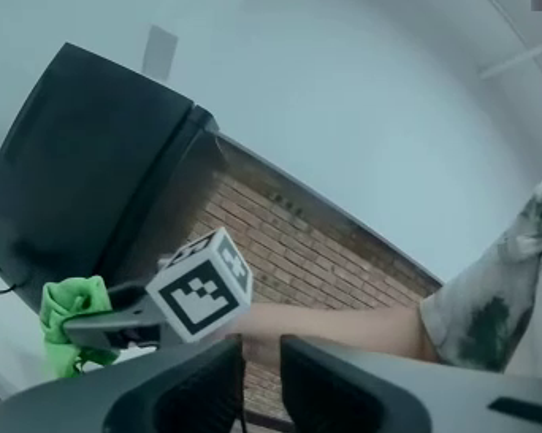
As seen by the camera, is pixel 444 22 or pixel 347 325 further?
pixel 444 22

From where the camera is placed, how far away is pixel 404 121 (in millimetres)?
1288

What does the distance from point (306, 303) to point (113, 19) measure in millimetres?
1600

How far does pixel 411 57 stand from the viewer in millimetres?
1311

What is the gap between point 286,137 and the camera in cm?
113.8

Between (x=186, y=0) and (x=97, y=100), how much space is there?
0.940 m

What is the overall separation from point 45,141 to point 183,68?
90.4cm

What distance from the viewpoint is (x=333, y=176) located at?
1195 millimetres

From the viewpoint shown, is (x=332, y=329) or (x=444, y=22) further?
(x=444, y=22)

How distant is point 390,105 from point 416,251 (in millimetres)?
896

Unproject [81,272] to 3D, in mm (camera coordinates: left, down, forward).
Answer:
(316, 94, 331)

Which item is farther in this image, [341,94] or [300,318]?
[341,94]

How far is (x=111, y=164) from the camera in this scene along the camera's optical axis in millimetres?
340

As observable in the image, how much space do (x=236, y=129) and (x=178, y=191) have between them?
77.8cm

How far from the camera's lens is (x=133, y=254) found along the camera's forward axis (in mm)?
359

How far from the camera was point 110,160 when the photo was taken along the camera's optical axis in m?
0.340

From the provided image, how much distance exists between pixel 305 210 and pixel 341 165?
313mm

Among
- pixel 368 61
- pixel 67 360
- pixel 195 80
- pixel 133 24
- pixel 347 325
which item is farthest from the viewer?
pixel 368 61

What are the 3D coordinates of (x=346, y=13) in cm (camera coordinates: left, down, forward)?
(-48.5, -128.5, 121.2)

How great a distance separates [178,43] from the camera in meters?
0.872

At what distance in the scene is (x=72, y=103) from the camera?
33.3 centimetres

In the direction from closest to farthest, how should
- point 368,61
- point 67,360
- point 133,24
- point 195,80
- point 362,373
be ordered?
1. point 362,373
2. point 67,360
3. point 133,24
4. point 195,80
5. point 368,61

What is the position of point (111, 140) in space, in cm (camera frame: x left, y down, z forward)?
(26.3, -12.6, 34.0)
